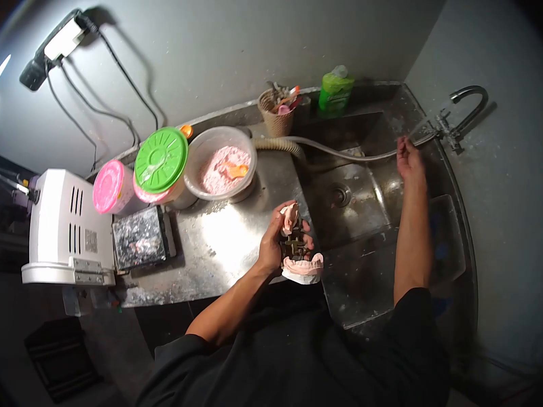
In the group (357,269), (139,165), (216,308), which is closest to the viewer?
(216,308)

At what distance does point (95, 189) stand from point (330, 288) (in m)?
0.759

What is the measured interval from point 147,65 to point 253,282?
1.725 feet

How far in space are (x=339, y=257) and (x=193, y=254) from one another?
42.1cm

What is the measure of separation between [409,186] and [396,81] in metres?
0.441

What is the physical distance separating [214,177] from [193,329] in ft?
1.161

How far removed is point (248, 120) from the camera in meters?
0.621

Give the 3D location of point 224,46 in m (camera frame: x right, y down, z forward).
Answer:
(-0.103, -0.348, 0.355)

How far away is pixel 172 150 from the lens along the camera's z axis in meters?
0.439

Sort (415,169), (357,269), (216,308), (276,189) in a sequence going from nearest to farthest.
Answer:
(216,308) → (415,169) → (357,269) → (276,189)

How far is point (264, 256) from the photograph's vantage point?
0.374 meters

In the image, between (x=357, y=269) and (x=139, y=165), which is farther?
(x=357, y=269)

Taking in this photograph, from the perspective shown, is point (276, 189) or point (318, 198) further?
point (318, 198)

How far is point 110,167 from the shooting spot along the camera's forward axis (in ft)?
1.529

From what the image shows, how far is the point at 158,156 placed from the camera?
44.9 cm

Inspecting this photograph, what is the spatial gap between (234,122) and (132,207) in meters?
0.447

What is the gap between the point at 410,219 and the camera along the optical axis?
381 mm

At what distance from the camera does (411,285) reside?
13.16 inches

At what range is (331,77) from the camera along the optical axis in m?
0.465

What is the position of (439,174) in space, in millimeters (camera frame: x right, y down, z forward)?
(539, -97, 502)

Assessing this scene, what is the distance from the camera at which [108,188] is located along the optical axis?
450 millimetres

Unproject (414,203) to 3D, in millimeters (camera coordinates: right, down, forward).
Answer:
(320, -3, 387)
